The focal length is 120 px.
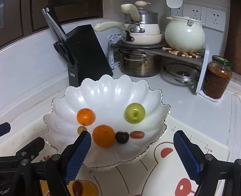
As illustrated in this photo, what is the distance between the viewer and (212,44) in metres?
0.38

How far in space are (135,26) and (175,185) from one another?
498 mm

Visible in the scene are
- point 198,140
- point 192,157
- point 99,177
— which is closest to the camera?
point 192,157

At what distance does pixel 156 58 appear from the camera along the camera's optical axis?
1.516 ft

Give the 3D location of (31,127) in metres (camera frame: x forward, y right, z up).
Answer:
(0.310, -0.292, -0.093)

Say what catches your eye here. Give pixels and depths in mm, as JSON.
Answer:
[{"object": "red date", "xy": [78, 188], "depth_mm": 179}, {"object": "green fruit", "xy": [134, 113], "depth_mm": 276}, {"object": "white scalloped bowl", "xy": [108, 87], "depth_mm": 372}, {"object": "dark cherry", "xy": [121, 137], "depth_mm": 243}, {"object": "reddish oblong fruit", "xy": [137, 134], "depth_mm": 252}, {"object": "sauce jar", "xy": [217, 78], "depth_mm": 308}]

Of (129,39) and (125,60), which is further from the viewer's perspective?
(125,60)

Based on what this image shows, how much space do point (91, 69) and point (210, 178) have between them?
43.1 centimetres

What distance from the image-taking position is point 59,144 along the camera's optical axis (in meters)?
0.22

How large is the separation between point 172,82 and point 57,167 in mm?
486

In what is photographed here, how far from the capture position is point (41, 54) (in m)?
0.36

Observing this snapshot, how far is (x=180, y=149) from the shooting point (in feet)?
0.30

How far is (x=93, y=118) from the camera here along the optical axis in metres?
0.30

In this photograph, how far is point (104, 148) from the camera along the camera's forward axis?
24.6 cm

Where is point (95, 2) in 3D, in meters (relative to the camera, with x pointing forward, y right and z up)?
(0.465, -0.140, 0.477)

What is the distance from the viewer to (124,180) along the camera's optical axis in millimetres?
193

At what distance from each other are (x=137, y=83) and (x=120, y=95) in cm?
6.3

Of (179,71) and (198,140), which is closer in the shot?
(198,140)
